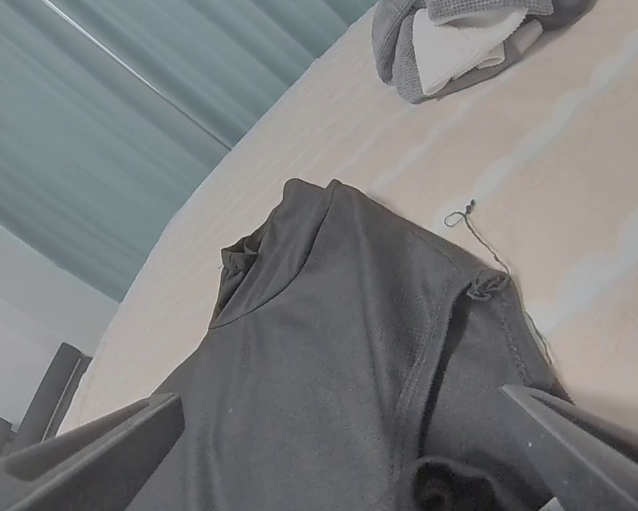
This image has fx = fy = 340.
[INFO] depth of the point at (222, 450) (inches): 8
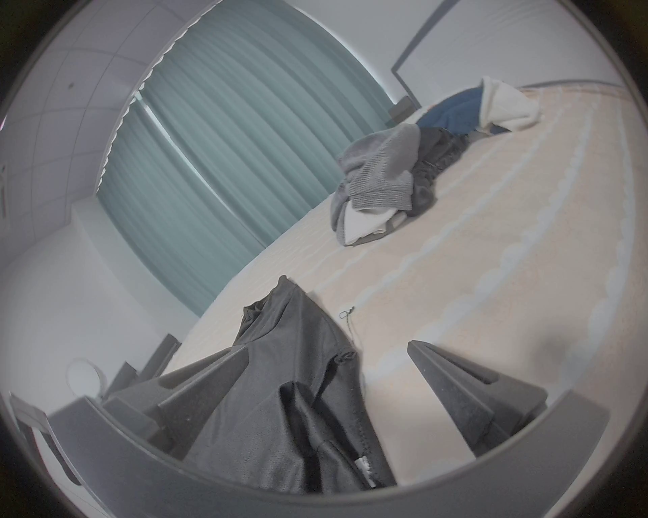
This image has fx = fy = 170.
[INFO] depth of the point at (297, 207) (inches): 58
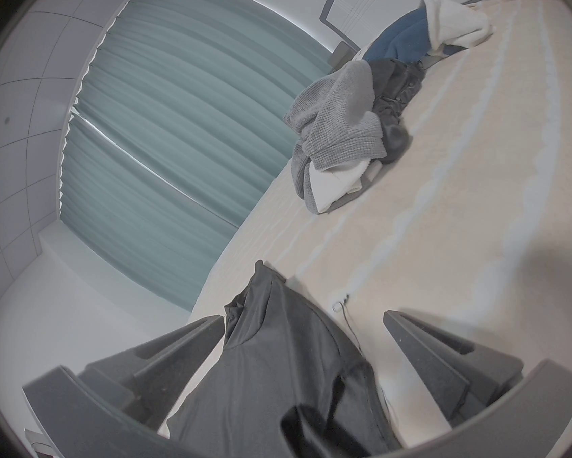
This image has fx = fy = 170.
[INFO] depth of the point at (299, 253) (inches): 10
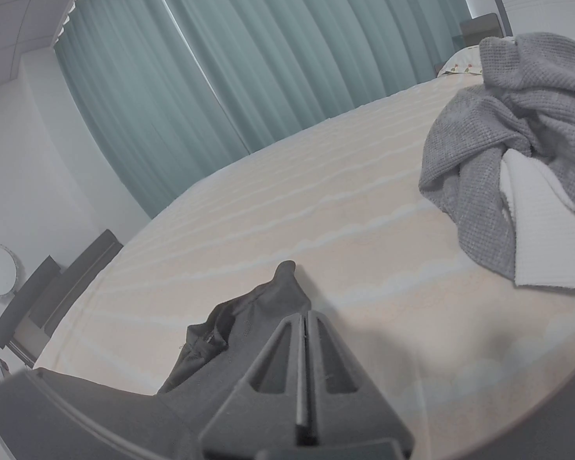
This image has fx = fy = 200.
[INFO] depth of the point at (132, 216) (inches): 79
